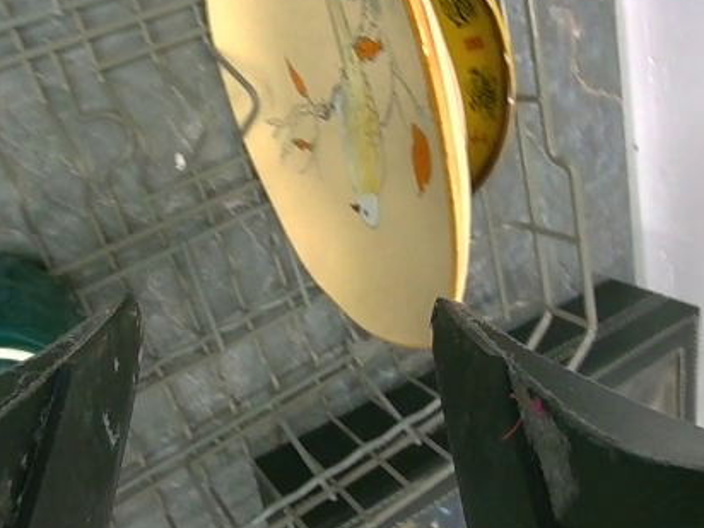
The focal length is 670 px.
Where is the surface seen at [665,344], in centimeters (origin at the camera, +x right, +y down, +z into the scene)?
(22.2, 5.6, 49.8)

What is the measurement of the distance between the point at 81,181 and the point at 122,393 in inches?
8.69

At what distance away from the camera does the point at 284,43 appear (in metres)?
0.295

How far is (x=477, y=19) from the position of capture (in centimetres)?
26.8

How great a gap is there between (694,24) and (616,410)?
495mm

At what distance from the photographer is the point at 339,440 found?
0.427m

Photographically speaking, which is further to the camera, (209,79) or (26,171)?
(209,79)

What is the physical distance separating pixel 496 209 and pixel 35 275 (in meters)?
0.313

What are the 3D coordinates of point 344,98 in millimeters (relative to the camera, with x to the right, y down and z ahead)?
(-3, -67, 266)

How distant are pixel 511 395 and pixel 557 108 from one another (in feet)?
1.414

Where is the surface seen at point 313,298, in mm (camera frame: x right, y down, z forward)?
(-24, 21, 414)

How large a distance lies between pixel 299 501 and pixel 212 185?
0.184 meters

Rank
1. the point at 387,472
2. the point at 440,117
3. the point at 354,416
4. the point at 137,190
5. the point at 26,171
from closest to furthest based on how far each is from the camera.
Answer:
1. the point at 440,117
2. the point at 26,171
3. the point at 137,190
4. the point at 387,472
5. the point at 354,416

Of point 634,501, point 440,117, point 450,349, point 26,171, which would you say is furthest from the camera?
point 26,171

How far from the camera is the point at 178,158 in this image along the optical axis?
34.4 centimetres

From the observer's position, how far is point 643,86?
0.537 m

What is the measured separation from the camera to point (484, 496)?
0.115 m

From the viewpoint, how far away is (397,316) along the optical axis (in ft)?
0.894

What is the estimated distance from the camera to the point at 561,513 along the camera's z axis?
8.4 centimetres

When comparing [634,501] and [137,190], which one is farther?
[137,190]

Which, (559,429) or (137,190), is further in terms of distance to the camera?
(137,190)

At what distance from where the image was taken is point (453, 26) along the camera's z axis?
28.0 centimetres
